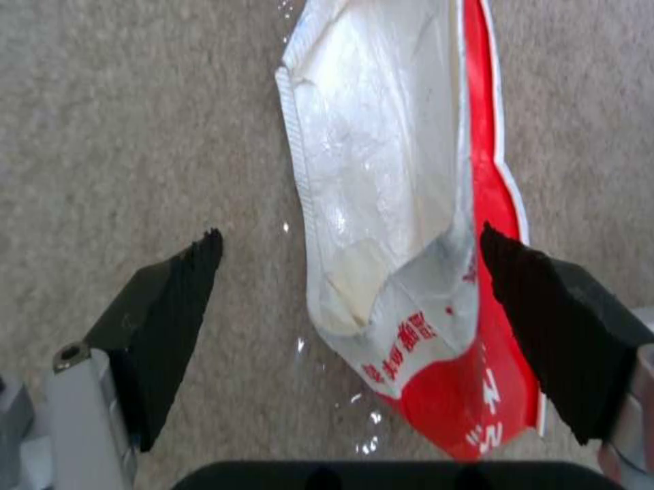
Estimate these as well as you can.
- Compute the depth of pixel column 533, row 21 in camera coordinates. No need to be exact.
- 0.18 m.
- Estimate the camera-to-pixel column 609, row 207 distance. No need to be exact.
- 0.19 m.
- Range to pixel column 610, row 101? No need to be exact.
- 0.19 m.
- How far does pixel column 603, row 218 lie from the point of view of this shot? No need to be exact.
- 0.19 m.
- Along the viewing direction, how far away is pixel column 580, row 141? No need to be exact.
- 0.19 m.
